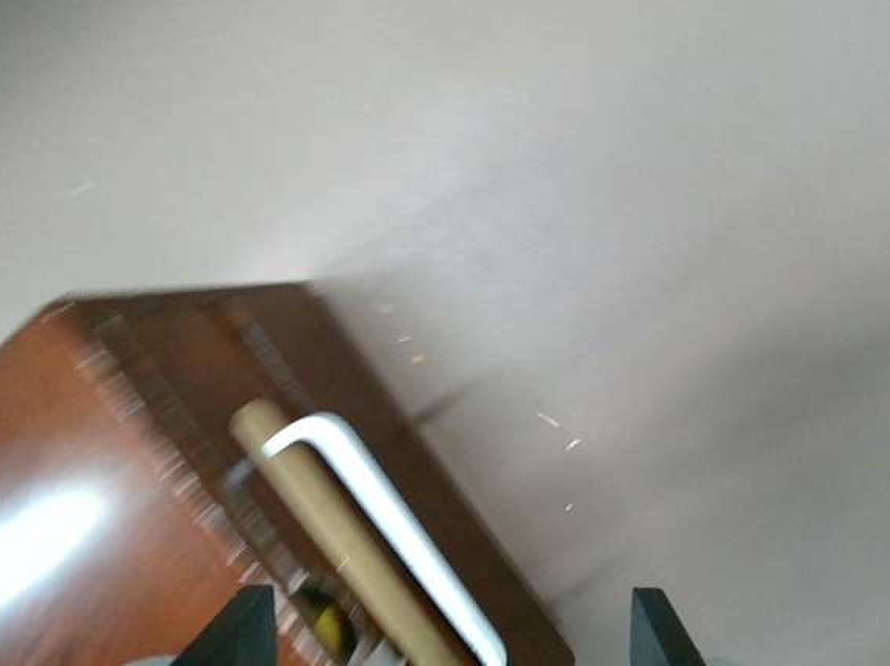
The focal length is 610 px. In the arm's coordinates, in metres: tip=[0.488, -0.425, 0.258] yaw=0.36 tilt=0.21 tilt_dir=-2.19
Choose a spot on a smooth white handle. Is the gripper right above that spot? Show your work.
Smooth white handle: at (327, 432)
Spot straight below the gripper: (545, 385)
Error right in the image ≈ -0.086 m
Error up in the image ≈ 0.012 m (measured in the arm's xy plane; from this camera angle, the point appears below the landing spot)
Image right, in the arm's axes = (cos(yaw), sin(yaw)) = (cos(0.36), sin(0.36)) = (0.936, 0.352)
Image up, in the arm's axes = (-sin(yaw), cos(yaw)) = (-0.352, 0.936)
Move = error right * image right + error up * image up = -0.086 * (0.936, 0.352) + 0.012 * (-0.352, 0.936) = (-0.085, -0.019) m
Goal = tip + move = (0.488, -0.425) + (-0.085, -0.019) = (0.403, -0.444) m
Length of the move = sqrt((-0.085)^2 + (-0.019)^2) = 0.087 m
Lined up (within 0.02 m)? 0.087 >= 0.02, so no
